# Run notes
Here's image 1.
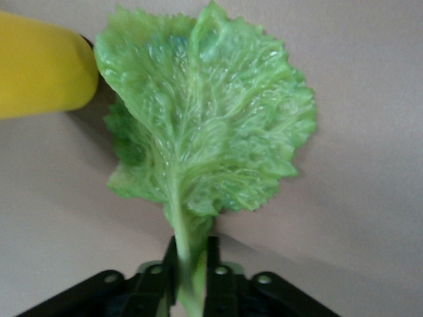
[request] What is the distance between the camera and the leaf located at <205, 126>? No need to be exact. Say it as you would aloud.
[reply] Twelve centimetres
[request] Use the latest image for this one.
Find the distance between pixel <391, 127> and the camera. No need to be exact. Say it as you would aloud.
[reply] Twelve centimetres
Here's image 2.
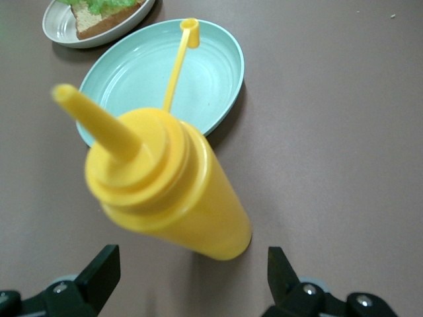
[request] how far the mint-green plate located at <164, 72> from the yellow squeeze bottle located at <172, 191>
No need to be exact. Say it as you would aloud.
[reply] Twenty-six centimetres
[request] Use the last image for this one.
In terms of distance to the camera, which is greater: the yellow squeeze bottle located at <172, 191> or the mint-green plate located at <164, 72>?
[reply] The mint-green plate
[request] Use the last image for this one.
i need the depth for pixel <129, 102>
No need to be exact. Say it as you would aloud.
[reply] Thirty centimetres
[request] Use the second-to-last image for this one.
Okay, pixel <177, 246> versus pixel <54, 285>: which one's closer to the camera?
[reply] Pixel <177, 246>
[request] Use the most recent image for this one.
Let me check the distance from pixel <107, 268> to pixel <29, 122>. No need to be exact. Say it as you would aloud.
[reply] Thirty-one centimetres
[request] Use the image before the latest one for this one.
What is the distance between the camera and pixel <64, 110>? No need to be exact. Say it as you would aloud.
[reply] Fifteen centimetres
